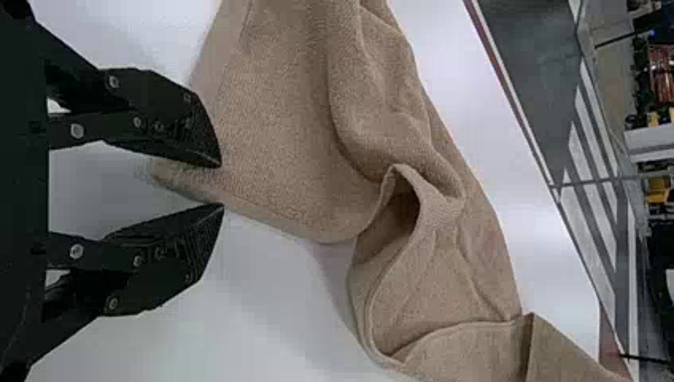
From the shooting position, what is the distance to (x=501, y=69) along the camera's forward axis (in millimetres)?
2837

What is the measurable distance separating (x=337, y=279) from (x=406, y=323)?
0.081m

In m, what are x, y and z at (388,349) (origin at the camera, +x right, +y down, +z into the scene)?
(0.042, 0.129, 0.278)

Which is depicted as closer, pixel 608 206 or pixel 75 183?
pixel 75 183

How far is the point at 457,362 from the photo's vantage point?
0.323 meters

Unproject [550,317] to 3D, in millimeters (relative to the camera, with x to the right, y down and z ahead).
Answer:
(350, 210, 559)

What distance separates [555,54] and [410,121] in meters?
4.996

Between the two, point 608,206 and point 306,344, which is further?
point 608,206

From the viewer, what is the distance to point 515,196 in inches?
20.72

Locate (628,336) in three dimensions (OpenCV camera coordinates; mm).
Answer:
(3916, 1975, 4581)

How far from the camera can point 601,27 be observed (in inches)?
234.34

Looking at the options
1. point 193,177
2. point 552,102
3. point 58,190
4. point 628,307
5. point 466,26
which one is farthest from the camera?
point 628,307

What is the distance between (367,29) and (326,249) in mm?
182

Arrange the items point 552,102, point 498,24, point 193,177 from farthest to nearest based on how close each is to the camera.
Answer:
point 552,102, point 498,24, point 193,177

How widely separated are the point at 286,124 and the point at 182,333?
0.150 metres

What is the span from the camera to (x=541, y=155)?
323.1 centimetres

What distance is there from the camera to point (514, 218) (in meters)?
0.510

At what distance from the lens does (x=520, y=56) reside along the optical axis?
3257 mm

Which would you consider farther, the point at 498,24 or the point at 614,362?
the point at 614,362

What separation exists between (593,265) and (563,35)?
3.080 metres

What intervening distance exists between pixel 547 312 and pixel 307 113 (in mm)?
534

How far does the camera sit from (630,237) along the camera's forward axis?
581.1 cm

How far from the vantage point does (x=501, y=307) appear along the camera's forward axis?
15.19 inches
